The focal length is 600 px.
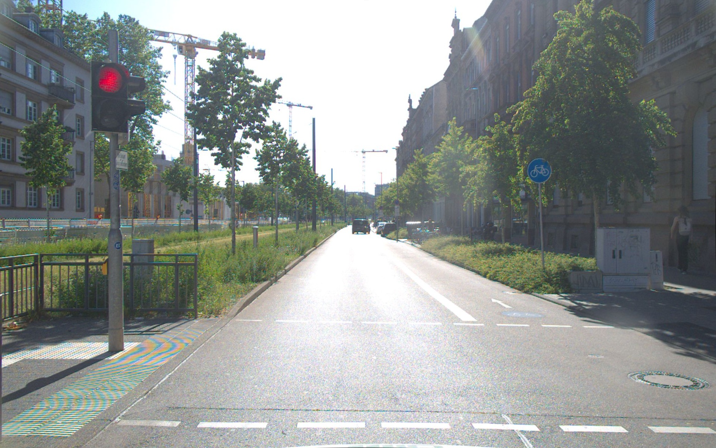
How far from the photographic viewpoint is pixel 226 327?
8751 mm

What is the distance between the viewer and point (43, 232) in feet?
88.9

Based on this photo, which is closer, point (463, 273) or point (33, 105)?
point (463, 273)

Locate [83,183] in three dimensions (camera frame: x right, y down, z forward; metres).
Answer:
(-25.72, -3.21, 55.22)

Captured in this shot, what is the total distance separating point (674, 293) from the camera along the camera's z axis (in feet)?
43.1

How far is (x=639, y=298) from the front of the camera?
12433mm

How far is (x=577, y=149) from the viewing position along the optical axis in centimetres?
1468

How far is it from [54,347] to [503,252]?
1744 cm

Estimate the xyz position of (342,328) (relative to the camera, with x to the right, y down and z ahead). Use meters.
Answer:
(-0.31, 1.50, 8.78)

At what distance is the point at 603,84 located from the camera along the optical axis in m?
15.5

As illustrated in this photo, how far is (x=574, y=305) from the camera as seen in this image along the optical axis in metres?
11.8

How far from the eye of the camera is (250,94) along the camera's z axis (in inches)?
634

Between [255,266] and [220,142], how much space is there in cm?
370

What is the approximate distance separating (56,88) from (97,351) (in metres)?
49.0

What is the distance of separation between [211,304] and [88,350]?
316 centimetres

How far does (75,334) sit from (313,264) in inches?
526

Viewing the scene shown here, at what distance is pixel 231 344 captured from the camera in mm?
7497

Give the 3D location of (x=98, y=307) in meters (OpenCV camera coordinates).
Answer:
(-4.37, 1.36, 9.92)

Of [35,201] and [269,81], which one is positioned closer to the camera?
[269,81]

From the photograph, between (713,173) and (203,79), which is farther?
(713,173)

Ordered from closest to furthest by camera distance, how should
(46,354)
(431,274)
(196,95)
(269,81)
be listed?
(46,354), (196,95), (269,81), (431,274)

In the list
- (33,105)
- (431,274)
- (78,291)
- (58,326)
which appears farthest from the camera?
(33,105)

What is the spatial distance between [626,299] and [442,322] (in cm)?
495
